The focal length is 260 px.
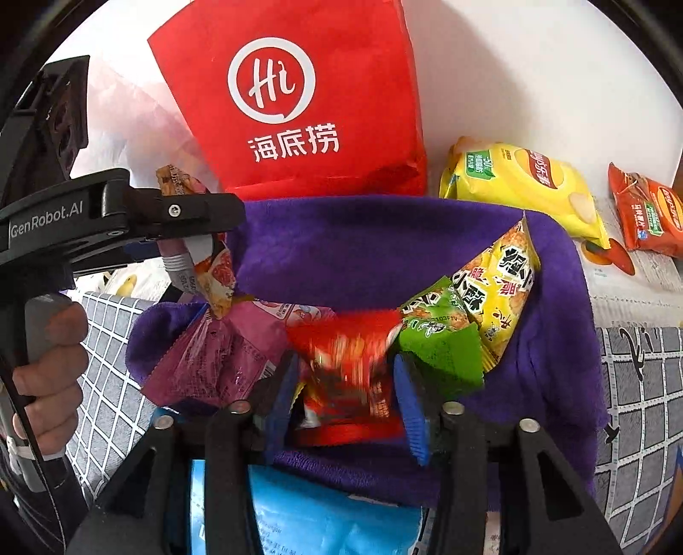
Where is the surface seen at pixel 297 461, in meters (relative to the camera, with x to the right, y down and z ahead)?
(-0.023, 0.080, 0.103)

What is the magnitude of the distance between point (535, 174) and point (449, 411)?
0.243 meters

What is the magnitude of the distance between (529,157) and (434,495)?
0.980ft

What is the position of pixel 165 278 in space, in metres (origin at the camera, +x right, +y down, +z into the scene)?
(-0.229, -0.015, 0.278)

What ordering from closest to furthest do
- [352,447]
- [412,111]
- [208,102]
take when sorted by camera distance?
1. [352,447]
2. [412,111]
3. [208,102]

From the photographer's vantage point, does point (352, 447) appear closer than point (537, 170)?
Yes

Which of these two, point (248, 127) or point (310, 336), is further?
point (248, 127)

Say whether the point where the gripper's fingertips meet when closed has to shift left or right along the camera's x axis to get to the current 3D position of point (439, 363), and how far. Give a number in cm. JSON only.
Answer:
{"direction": "right", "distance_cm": 3.9}

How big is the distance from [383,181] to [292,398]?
19.0cm

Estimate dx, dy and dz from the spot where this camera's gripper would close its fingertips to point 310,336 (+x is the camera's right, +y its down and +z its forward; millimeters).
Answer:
(-20, -13, 5)

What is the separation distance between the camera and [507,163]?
198 millimetres

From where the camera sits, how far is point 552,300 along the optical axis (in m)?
0.139

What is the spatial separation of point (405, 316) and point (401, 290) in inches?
2.46

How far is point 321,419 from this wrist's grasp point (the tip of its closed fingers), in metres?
0.035

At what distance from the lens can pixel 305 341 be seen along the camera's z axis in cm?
13.3

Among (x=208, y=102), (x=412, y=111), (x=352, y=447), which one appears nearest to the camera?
(x=352, y=447)

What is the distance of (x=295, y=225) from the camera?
25.0 cm

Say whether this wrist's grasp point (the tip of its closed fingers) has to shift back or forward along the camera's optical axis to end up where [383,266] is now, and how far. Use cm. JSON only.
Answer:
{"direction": "forward", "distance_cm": 7.8}

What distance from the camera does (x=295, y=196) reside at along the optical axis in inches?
10.02

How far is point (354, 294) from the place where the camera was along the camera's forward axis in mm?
198

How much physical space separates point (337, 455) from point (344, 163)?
0.220m

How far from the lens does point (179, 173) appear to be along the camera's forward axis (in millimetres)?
91

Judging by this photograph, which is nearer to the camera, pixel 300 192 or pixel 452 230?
pixel 452 230

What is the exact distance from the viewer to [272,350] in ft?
0.432

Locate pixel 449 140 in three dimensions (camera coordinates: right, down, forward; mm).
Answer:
(124, -179, 261)

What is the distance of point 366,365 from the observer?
0.125m

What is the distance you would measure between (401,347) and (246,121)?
0.232 meters
